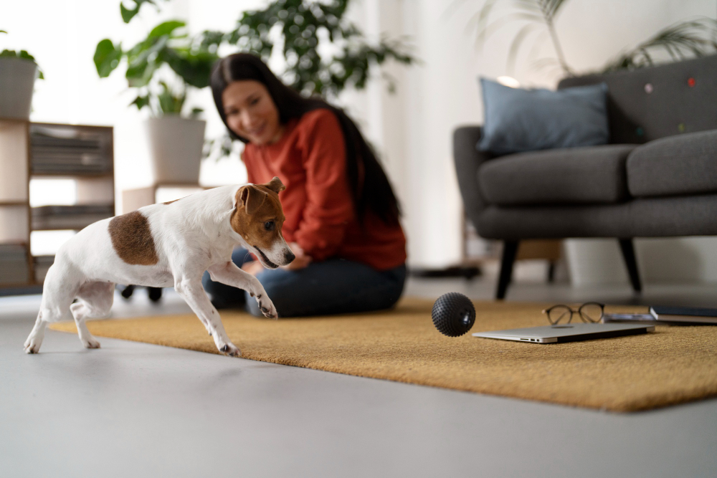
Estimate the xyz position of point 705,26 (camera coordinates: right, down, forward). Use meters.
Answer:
(1.69, -1.03, 3.15)

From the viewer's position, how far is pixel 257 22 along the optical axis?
3.28 m

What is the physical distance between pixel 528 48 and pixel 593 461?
398 cm

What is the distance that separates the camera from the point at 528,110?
8.52ft

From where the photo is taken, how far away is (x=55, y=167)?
275 centimetres

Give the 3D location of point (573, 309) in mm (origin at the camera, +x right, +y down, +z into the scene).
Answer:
(670, 221, 2018)

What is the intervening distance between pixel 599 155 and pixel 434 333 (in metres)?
0.96

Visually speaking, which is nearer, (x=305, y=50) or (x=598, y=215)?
(x=598, y=215)

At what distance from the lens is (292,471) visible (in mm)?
691

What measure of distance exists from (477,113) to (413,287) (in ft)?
5.53

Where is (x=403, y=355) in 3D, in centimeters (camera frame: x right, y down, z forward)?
(9, 23, 129)

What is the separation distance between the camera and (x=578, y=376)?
3.34ft

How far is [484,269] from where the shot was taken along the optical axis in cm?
480

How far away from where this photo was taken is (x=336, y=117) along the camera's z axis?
2.18m

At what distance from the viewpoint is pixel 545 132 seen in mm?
2578

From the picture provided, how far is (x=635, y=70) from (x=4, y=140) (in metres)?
2.64

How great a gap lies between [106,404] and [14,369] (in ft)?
1.47

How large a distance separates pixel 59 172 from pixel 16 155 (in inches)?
7.1

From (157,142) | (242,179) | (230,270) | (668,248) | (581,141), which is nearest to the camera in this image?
(230,270)

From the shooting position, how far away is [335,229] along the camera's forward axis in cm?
212

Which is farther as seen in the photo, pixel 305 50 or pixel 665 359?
pixel 305 50

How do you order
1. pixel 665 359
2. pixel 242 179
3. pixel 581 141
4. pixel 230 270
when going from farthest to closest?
pixel 242 179 → pixel 581 141 → pixel 230 270 → pixel 665 359

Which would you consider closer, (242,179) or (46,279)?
(46,279)
